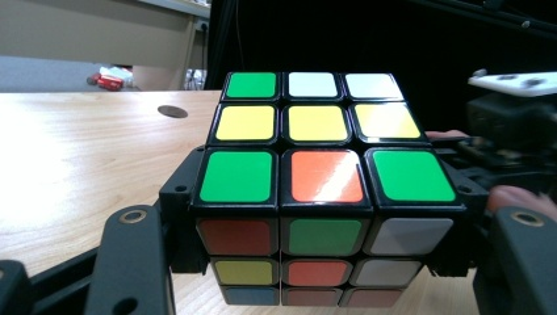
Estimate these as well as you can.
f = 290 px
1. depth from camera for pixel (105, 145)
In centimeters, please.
33.5 cm
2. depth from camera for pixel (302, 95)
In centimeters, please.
9.7 cm
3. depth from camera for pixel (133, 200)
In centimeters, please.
27.4 cm
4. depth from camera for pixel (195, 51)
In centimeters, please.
187.1 cm
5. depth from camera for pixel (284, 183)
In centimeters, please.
7.1 cm
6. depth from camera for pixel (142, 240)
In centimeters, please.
6.2 cm
